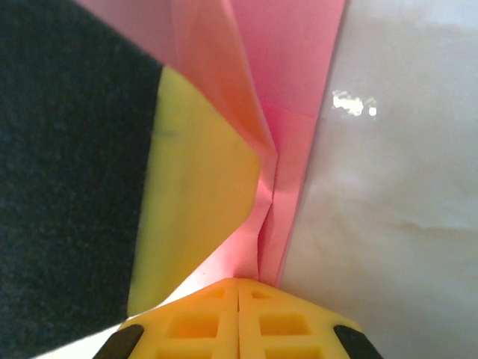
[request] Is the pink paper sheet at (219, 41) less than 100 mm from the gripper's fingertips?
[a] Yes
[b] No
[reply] [a]
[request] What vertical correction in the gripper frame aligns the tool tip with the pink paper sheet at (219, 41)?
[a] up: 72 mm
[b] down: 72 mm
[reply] [a]
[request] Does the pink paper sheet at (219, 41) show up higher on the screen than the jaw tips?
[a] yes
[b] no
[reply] [a]
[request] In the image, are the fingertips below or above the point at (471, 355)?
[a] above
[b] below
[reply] [a]
